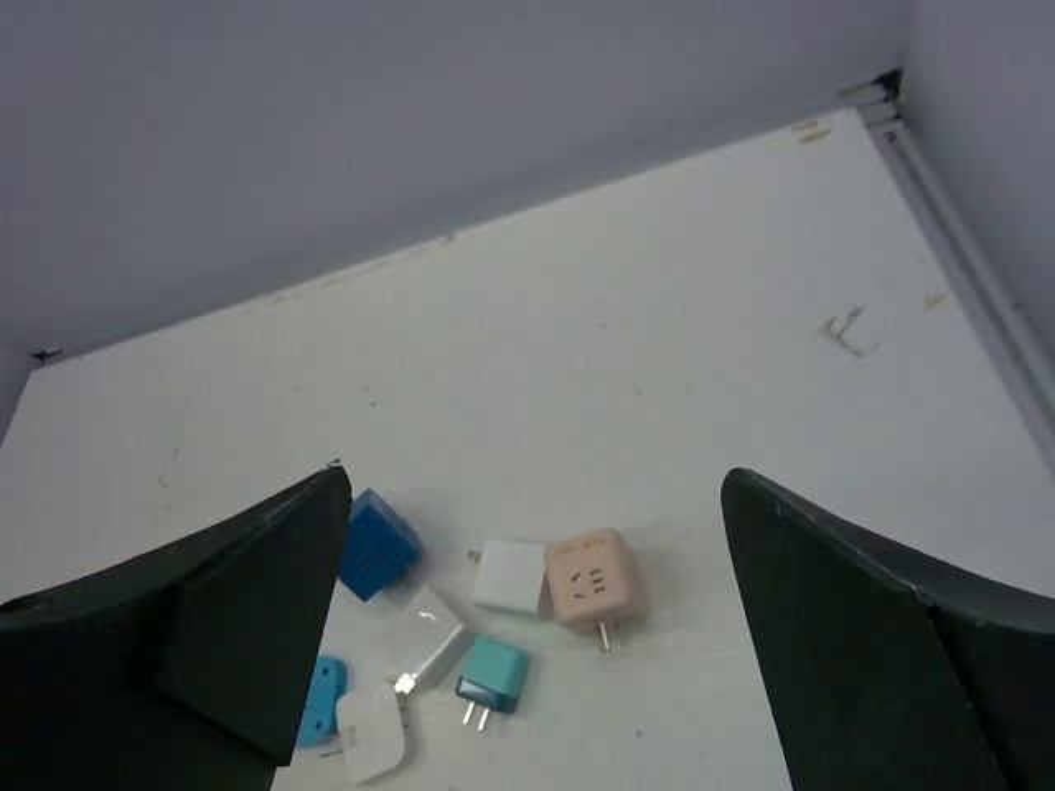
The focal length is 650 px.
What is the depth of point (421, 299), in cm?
71.6
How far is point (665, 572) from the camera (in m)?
0.488
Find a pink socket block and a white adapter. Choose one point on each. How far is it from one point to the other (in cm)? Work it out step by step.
Pink socket block: at (590, 569), depth ≈ 44.6 cm
White adapter: at (511, 575), depth ≈ 49.1 cm
Gap in the image plane ≈ 5.9 cm
Depth gap = 49.1 - 44.6 = 4.5 cm
Distance = √(gap in the image plane² + depth gap²) = √(5.9² + 4.5²) = 7.4 cm
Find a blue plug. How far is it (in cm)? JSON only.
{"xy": [327, 688], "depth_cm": 51.3}
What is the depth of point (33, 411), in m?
0.859
